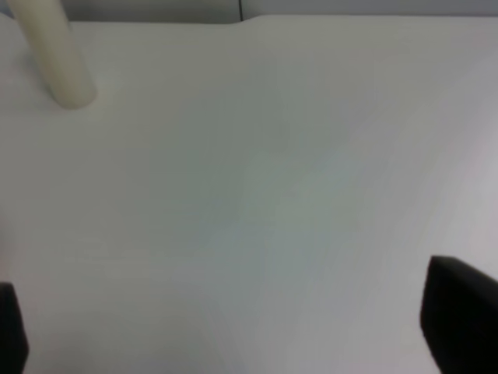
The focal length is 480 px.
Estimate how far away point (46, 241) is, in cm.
37.3
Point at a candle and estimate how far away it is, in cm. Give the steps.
Pixel: (55, 61)
Edge pixels: (33, 58), (75, 39)
Size in pixels = √((75 - 33)² + (58 - 39)²) = 46 px
Actual size ≈ 4.0 cm
Distance = focal length × actual size / size in pixels = 480 × 4.0 / 46 = 41.7 cm
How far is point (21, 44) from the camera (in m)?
0.532
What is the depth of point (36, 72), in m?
0.501
